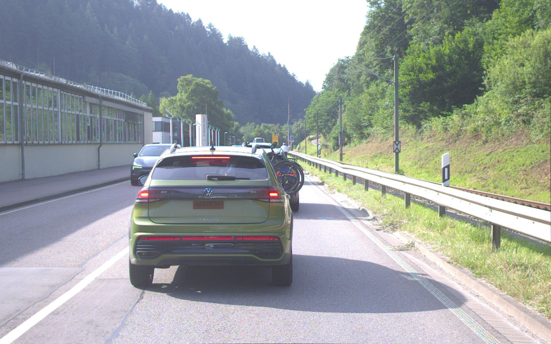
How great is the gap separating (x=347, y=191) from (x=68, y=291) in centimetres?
2131

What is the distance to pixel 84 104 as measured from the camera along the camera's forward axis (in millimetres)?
47937

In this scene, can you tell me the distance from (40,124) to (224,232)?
1210 inches

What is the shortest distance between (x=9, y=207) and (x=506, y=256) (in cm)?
1354

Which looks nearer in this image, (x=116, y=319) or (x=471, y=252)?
(x=116, y=319)

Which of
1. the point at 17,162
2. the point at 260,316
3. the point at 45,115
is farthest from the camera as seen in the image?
the point at 45,115

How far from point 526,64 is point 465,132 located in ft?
50.4

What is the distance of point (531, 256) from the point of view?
37.2 ft

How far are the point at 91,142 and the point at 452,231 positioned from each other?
36.9 metres

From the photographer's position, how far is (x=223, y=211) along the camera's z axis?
9.38 m

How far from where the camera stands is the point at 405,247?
14653 millimetres

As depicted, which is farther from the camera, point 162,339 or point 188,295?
point 188,295

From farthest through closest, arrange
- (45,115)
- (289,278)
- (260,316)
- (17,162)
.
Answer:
1. (45,115)
2. (17,162)
3. (289,278)
4. (260,316)

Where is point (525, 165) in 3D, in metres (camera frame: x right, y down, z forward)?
(11.39, -0.12, 44.58)

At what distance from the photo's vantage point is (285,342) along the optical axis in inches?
300

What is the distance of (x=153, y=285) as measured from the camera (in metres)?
9.80

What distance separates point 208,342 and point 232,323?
103cm

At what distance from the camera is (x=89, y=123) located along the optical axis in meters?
49.7

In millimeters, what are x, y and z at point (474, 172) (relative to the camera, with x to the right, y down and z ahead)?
(10802, 220, 52823)

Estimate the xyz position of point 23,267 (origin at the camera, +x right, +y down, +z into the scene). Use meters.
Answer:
(-3.06, 1.20, 12.01)

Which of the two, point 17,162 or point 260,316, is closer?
point 260,316

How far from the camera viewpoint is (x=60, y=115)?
42795 mm

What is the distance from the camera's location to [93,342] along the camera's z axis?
7.58 m
